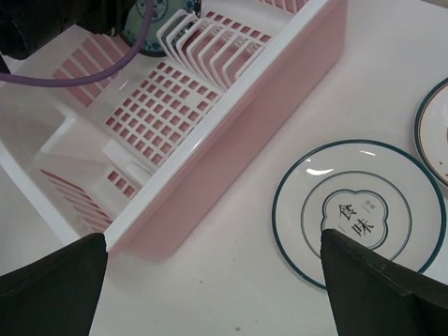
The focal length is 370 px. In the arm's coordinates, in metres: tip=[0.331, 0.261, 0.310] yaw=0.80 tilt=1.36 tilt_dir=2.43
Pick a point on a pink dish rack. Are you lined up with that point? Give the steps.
Pink dish rack: at (126, 156)
Spot straight below the gripper: (300, 328)
Gap right in the picture ≈ -0.208 m
Gap up in the picture ≈ 0.229 m
Picture right, in the arm's axes = (cos(yaw), sin(yaw)) = (cos(0.80), sin(0.80)) = (0.697, 0.717)
Picture up, in the arm's axes = (-sin(yaw), cos(yaw)) = (-0.717, 0.697)
Move = gap right × picture right + gap up × picture up = -0.208 × (0.697, 0.717) + 0.229 × (-0.717, 0.697) = (-0.309, 0.010) m
Target = tip + move = (0.331, 0.261) + (-0.309, 0.010) = (0.022, 0.271) m
Distance to move = √((-0.309)² + 0.010²) = 0.309 m
Lined up (within 0.02 m)? 0.309 ≥ 0.02, so no
